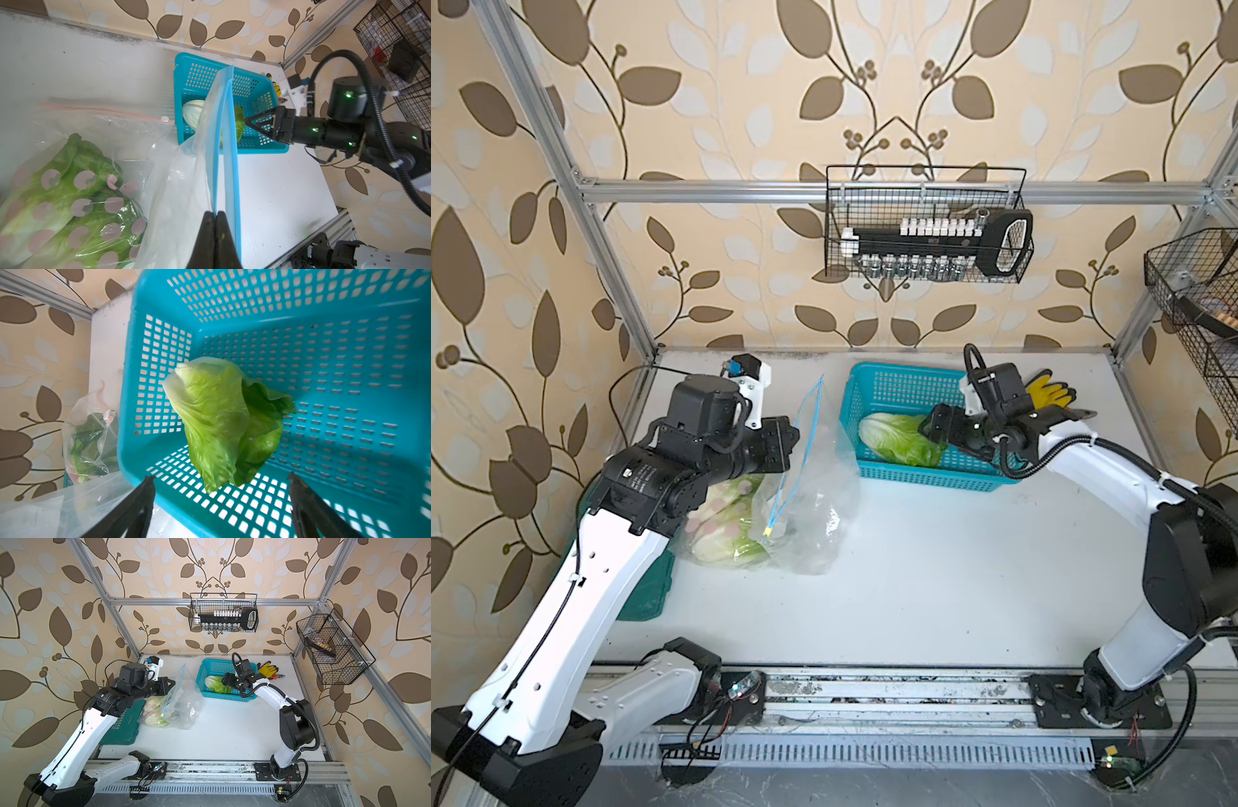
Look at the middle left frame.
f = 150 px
The depth of the teal basket at <130, 409> is 218 millimetres.
The lateral correction needed for the teal basket at <130, 409> is to the left.
